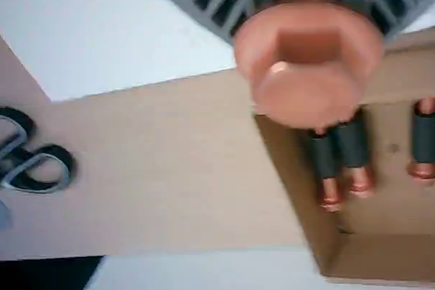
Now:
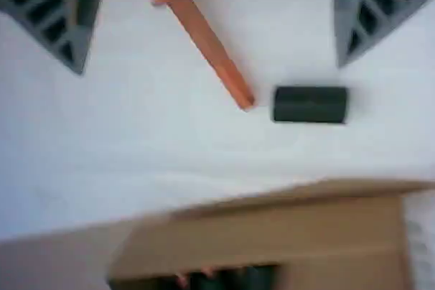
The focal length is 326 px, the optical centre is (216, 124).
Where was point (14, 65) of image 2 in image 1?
out of view
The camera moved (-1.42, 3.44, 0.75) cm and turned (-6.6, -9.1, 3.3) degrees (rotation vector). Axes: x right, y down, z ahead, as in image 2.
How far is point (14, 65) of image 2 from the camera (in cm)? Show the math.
Same point in image 1: out of view, so can't triangulate
Estimated depth ~ 28.0 cm
